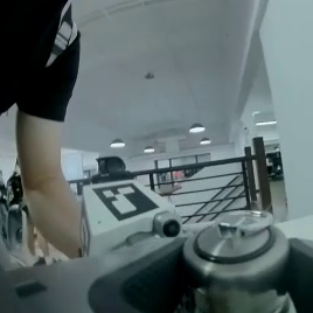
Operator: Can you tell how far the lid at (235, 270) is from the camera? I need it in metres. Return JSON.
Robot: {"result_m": 0.074}
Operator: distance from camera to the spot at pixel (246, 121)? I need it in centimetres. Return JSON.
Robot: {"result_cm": 417.0}
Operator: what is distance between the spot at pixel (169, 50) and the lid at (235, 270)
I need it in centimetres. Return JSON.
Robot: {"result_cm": 391.8}
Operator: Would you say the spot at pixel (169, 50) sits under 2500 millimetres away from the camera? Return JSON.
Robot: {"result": false}
